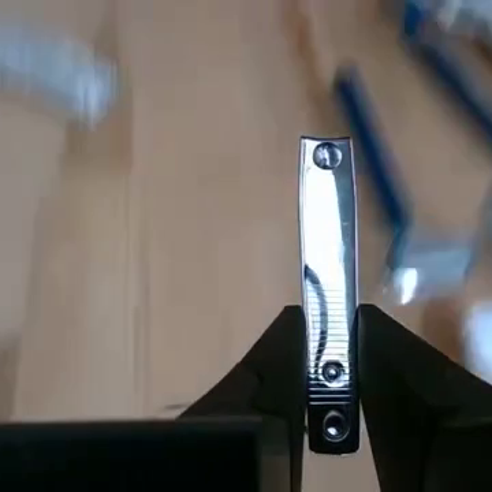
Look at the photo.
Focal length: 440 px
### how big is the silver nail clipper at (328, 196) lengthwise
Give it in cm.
6.7

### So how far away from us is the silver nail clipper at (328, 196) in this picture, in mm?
100

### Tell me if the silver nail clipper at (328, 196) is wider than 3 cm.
Nope.

